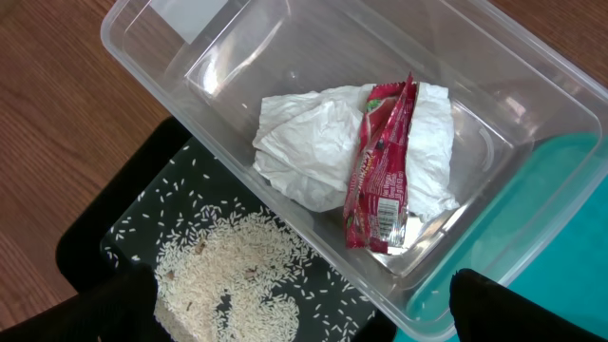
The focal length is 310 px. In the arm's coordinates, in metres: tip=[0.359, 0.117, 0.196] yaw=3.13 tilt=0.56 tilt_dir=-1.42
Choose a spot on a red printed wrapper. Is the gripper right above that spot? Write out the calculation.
Red printed wrapper: at (376, 196)
Spot straight below the gripper: (318, 241)
Gap right in the picture ≈ 0.043 m
Gap up in the picture ≈ 0.030 m
Picture right, in the arm's axes = (cos(yaw), sin(yaw)) = (cos(3.13), sin(3.13)) = (-1.000, 0.012)
Picture up, in the arm's axes = (-sin(yaw), cos(yaw)) = (-0.012, -1.000)
Move = gap right × picture right + gap up × picture up = 0.043 × (-1.000, 0.012) + 0.030 × (-0.012, -1.000) = (-0.043, -0.029) m
Goal = tip + move = (0.359, 0.117) + (-0.043, -0.029) = (0.316, 0.088) m
Distance to move = √((-0.043)² + (-0.029)²) = 0.052 m
Lined up (within 0.02 m)? 0.052 ≥ 0.02, so no
